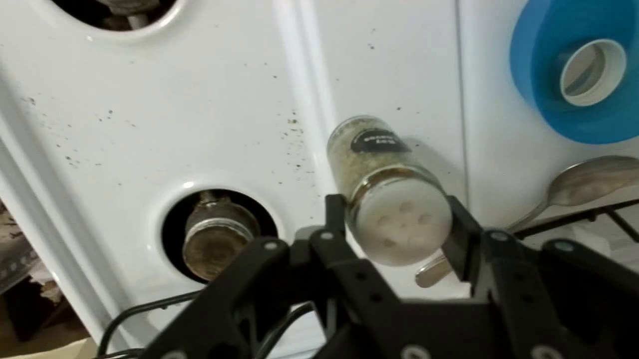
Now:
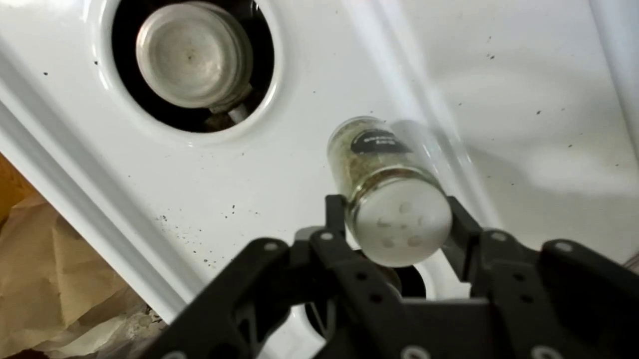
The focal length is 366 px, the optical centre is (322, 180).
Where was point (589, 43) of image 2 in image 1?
[448, 60]
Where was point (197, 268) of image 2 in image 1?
[58, 165]
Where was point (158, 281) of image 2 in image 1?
[7, 162]
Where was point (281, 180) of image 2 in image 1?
[165, 100]
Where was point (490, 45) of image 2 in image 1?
[373, 34]
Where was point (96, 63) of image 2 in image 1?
out of view
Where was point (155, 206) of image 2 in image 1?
[25, 86]
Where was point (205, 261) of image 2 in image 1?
[68, 159]
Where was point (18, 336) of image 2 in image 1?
out of view
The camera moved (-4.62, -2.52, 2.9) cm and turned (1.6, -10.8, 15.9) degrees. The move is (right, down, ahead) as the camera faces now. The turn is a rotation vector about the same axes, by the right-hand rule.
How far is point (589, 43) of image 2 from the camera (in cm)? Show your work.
In image 1: (448, 60)
Lens distortion: small
With the camera's turn undone = (448, 60) rotated by (-1.6, 10.8, -15.9) degrees = (488, 21)
Disparity in x = 488 - 589 = -101 px
Pixels from centre = 488 - 322 = 166 px
Depth = (focal length · move right - pixels from centre · move ahead) / disparity = (366 · (-4.62) - 166 · 2.9) / (-101) = (-1690.92 - 481.4) / (-101) = -2172.32 / (-101) = 21.5 cm
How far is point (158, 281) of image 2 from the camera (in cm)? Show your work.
In image 1: (7, 162)
Lens distortion: small
With the camera's turn undone = (7, 162) rotated by (-1.6, 10.8, -15.9) degrees = (118, 241)
Disparity in x = 118 - 158 = -40 px
Pixels from centre = 118 - 322 = -204 px
Depth = (focal length · move right - pixels from centre · move ahead) / disparity = (366 · (-4.62) - (-204) · 2.9) / (-40) = (-1690.92 - (-591.6)) / (-40) = -1099.32 / (-40) = 27.5 cm
